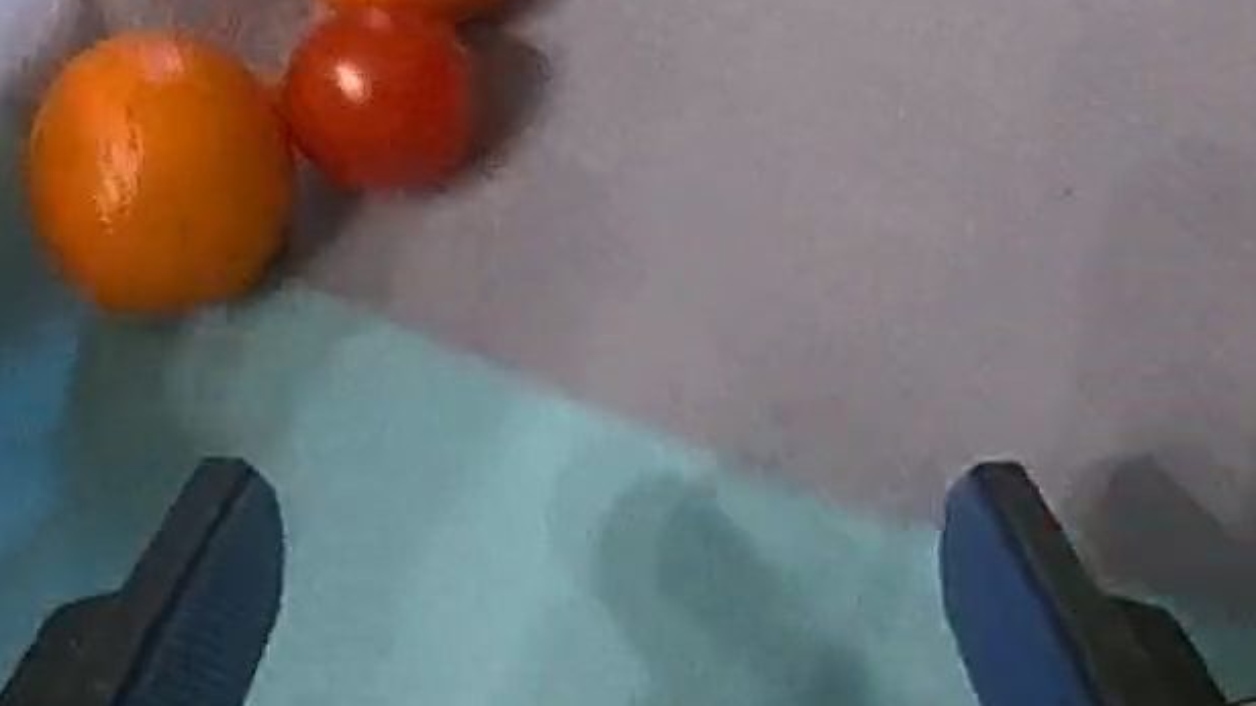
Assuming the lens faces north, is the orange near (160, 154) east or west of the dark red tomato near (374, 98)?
west
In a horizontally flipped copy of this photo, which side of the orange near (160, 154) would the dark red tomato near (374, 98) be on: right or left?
left
